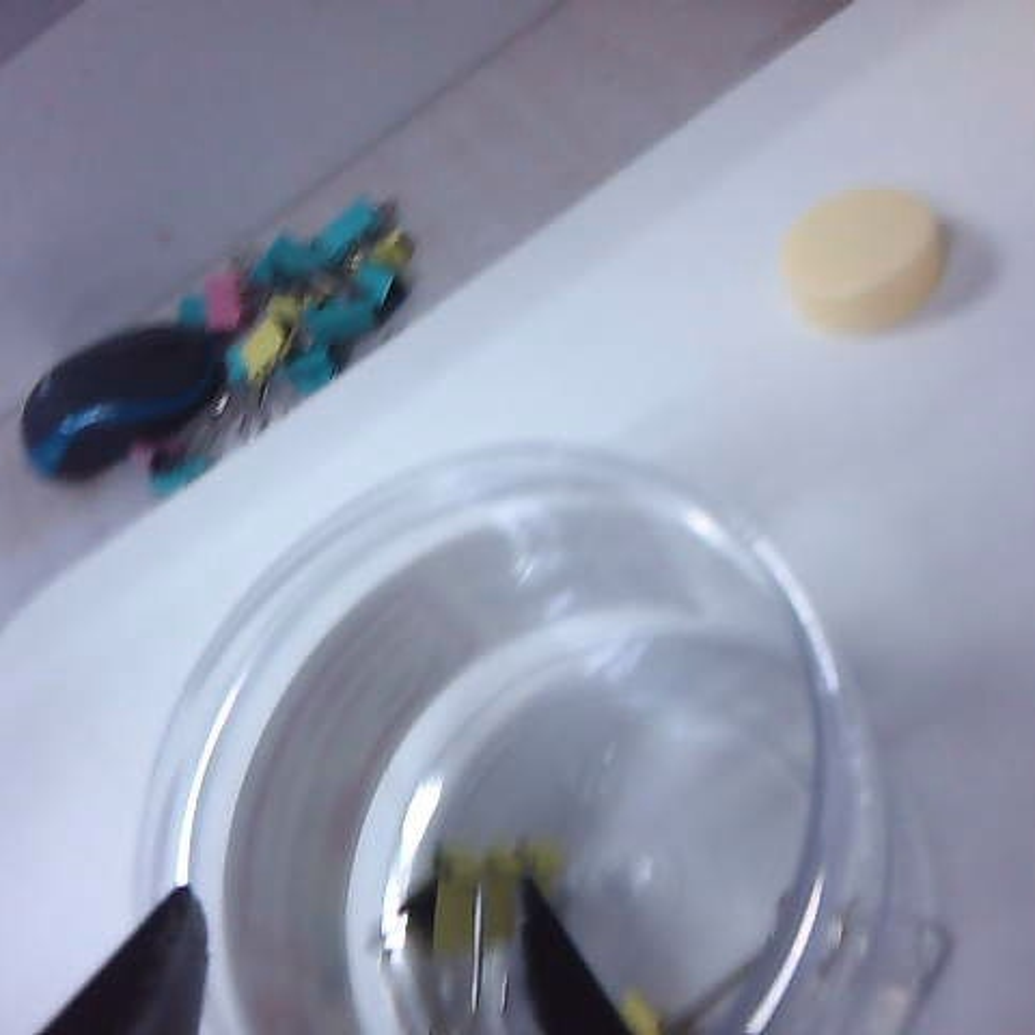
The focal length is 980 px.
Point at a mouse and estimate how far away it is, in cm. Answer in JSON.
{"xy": [123, 393], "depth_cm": 41.5}
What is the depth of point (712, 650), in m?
0.186
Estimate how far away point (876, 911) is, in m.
0.152
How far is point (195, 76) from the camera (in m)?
0.438
